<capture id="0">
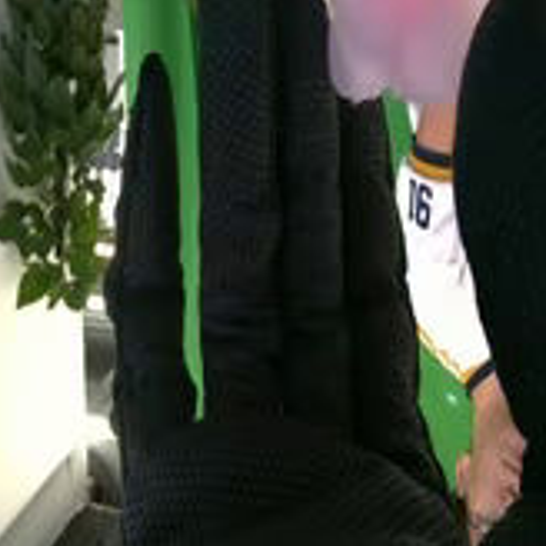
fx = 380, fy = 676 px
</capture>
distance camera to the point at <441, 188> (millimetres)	691
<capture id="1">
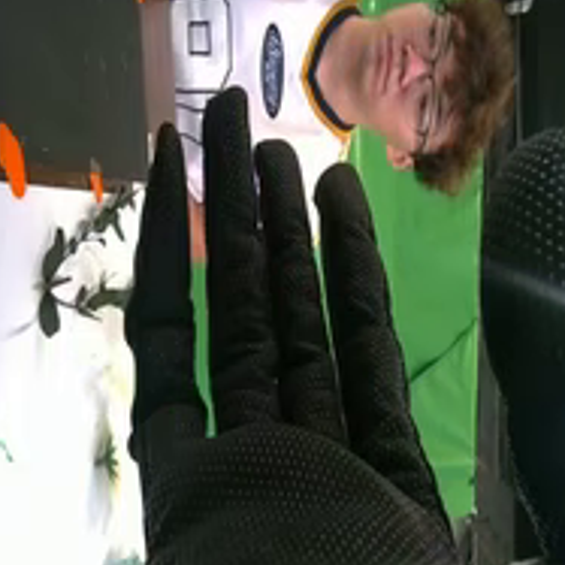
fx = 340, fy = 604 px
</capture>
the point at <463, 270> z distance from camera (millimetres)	1398
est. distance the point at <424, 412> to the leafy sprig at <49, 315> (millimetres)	1387
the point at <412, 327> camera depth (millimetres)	1383
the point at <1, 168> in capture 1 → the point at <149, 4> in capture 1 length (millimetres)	268
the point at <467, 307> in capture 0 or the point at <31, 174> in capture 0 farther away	point at <31, 174> in capture 0
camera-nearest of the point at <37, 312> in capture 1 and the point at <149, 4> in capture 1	point at <37, 312> in capture 1
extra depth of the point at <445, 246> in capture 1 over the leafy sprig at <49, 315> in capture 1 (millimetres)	1217
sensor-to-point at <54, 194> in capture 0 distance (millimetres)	2697
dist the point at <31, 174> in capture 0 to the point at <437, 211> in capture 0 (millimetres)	2757
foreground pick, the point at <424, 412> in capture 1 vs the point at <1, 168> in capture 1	point at <1, 168> in capture 1
